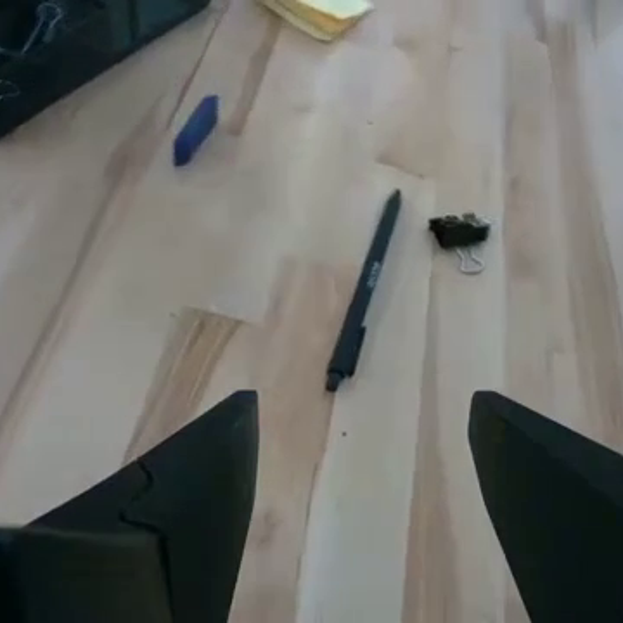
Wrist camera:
Projected onto the approach axis, the distance from the fingertips to the dark pen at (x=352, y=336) comes to 17.7 cm.
